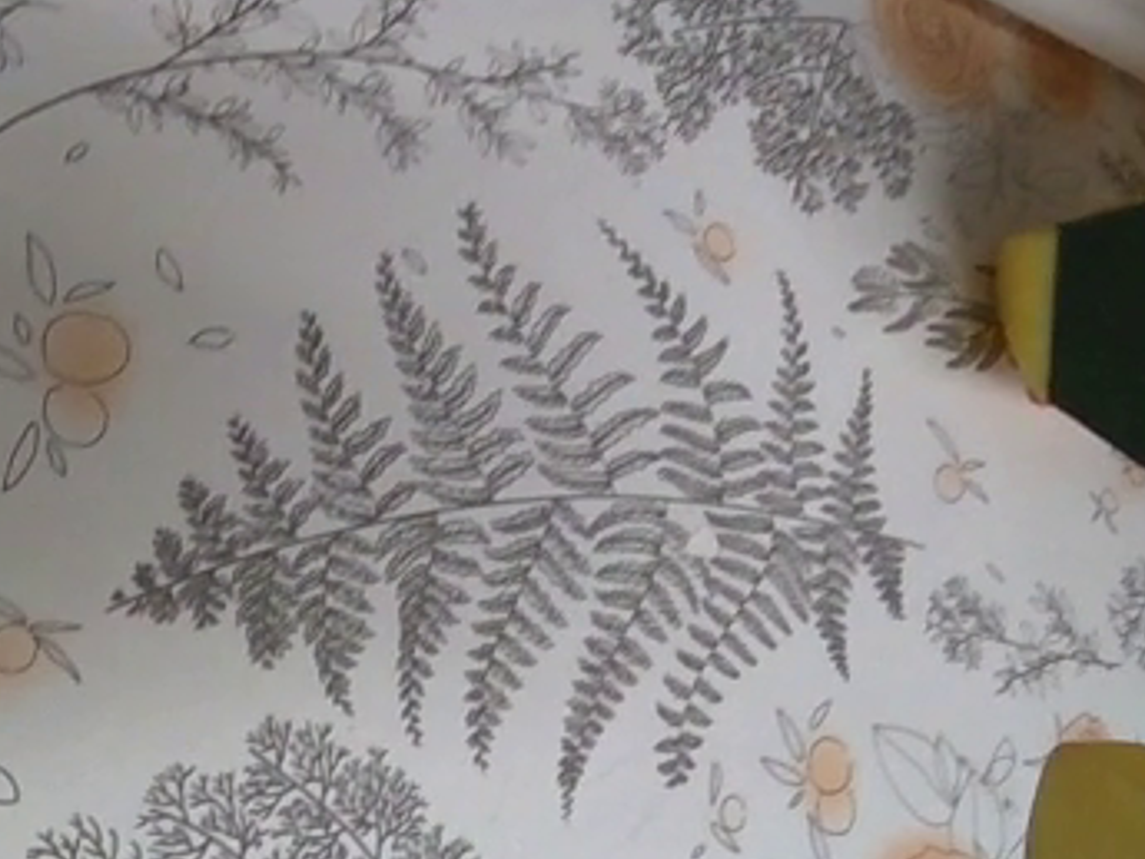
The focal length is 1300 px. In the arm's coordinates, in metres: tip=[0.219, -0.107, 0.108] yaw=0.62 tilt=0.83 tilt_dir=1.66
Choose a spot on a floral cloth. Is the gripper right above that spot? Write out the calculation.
Floral cloth: pixel (111, 276)
Where the gripper would land: (66, 740)
Error right in the picture ≈ 0.003 m
Error up in the picture ≈ 0.066 m
Picture right, in the arm's axes = (cos(yaw), sin(yaw)) = (cos(0.62), sin(0.62)) = (0.814, 0.581)
Picture up, in the arm's axes = (-sin(yaw), cos(yaw)) = (-0.581, 0.814)
Move = error right · picture right + error up · picture up = 0.003 · (0.814, 0.581) + 0.066 · (-0.581, 0.814) = (-0.036, 0.055) m
New position = tip + move = (0.219, -0.107) + (-0.036, 0.055) = (0.183, -0.052) m
Length of the move = √((-0.036)² + 0.055²) = 0.066 m
Lined up (within 0.02 m)? 0.066 ≥ 0.02, so no
